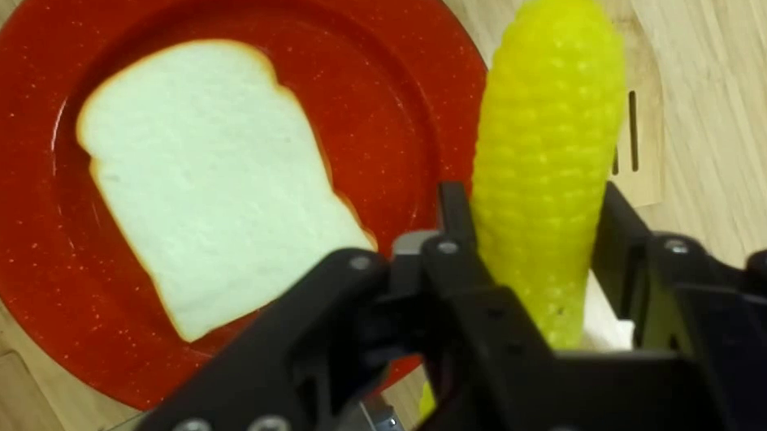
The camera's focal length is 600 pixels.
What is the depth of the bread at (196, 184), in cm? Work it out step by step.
True span: about 10.4 cm
Edge pixels: (119, 227), (309, 124)
Apparent span = sqrt((309 - 119)^2 + (227 - 124)^2) = 216 px
Depth = focal length * true span / apparent span = 600 * 10.4 / 216 = 28.9 cm
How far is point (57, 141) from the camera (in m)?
0.281
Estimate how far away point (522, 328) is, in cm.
9.3
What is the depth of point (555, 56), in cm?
13.4
